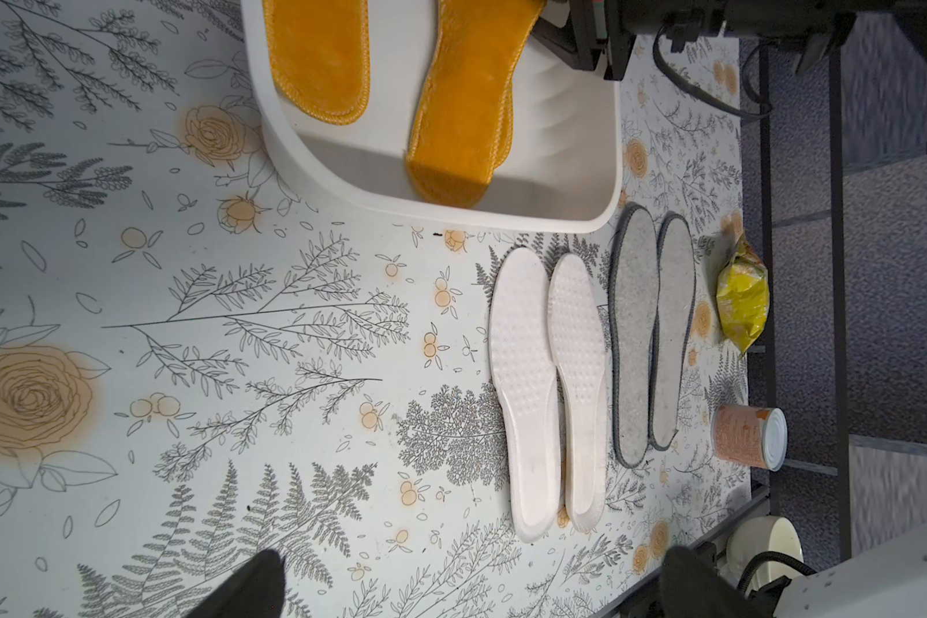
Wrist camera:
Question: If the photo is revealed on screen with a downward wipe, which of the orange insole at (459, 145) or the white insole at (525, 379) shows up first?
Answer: the orange insole

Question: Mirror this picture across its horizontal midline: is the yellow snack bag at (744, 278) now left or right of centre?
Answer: right

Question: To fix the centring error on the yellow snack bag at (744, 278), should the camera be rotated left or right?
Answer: right

